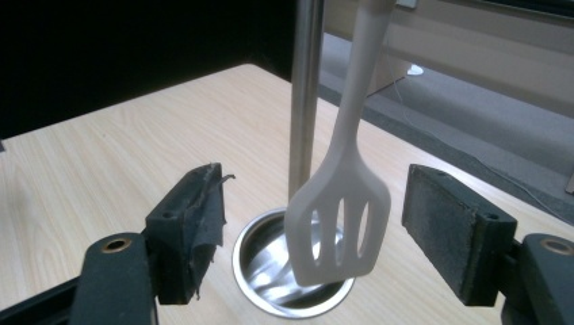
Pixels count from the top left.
Operator: Which is closer to the camera if you compare the spot at <559, 109> and the spot at <483, 293>? Reply in plain English.
Robot: Of the spot at <559, 109> and the spot at <483, 293>, the camera is closer to the spot at <483, 293>.
Operator: Give me the range from the camera to the spot at <169, 159>. Reply in plain English.
Robot: The depth of the spot at <169, 159> is 47 centimetres.
Operator: What distance is the spot at <354, 148> from the camera at? Reply in plain English.
Robot: The z-distance from the camera to the spot at <354, 148> is 18 centimetres.
